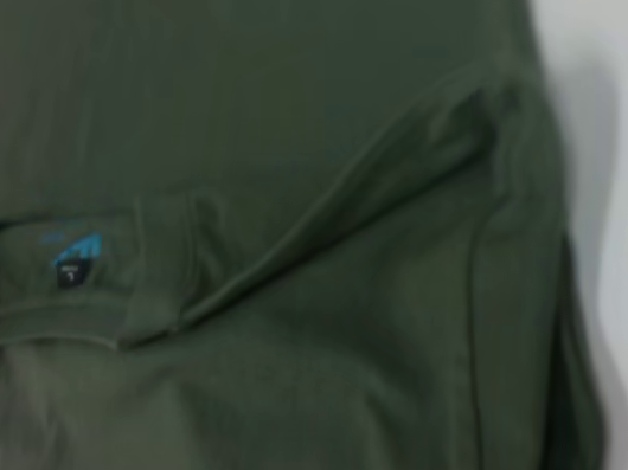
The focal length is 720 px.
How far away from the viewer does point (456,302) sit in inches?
10.0 inches.
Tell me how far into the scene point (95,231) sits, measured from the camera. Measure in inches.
14.6 inches.
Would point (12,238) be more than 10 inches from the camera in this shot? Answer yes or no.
Yes.
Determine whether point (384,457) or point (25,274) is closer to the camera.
Point (384,457).
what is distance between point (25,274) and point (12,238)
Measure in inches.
1.1 inches.
